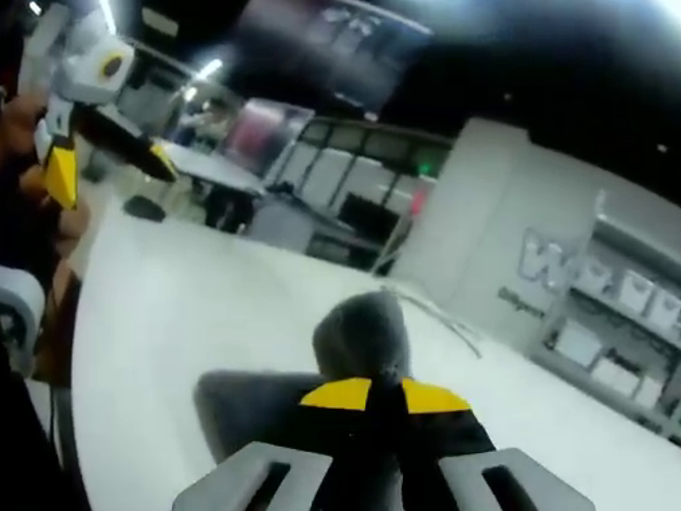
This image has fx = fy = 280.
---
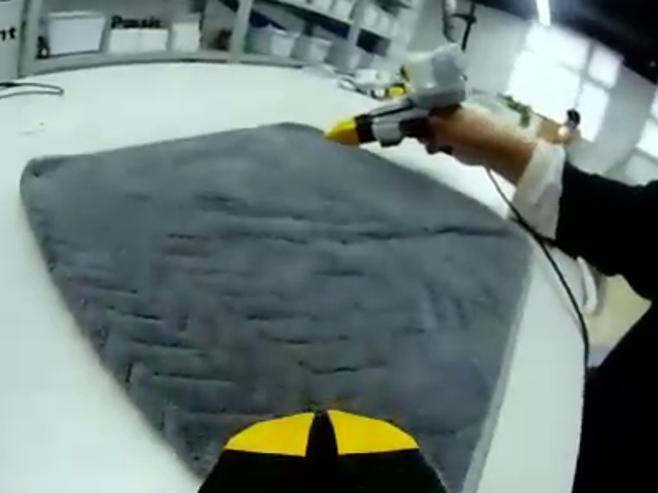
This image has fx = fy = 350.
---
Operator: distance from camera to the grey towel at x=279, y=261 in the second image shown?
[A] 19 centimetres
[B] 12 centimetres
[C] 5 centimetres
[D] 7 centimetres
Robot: [A]
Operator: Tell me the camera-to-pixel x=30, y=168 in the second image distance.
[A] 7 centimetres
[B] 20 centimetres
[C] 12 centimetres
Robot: [B]
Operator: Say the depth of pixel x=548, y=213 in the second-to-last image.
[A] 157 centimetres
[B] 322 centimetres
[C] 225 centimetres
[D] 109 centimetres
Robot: [C]
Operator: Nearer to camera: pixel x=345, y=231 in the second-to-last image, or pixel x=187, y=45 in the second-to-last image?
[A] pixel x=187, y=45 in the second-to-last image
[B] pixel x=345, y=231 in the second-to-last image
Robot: [B]
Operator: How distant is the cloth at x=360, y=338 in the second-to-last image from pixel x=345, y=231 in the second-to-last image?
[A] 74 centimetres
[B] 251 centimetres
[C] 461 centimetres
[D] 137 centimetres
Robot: [B]
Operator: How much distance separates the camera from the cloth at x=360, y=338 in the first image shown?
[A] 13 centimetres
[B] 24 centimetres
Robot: [A]
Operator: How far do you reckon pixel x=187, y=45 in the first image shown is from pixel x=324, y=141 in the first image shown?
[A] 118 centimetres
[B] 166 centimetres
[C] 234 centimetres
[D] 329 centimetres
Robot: [D]
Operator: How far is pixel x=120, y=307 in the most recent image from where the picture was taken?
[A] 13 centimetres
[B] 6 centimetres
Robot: [A]
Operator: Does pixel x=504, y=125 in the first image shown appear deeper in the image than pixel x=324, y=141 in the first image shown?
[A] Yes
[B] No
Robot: [B]
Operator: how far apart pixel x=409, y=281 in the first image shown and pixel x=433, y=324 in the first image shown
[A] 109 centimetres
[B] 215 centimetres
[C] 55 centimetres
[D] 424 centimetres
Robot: [B]
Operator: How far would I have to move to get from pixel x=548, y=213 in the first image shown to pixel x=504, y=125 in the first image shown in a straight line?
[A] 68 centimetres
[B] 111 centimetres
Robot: [B]
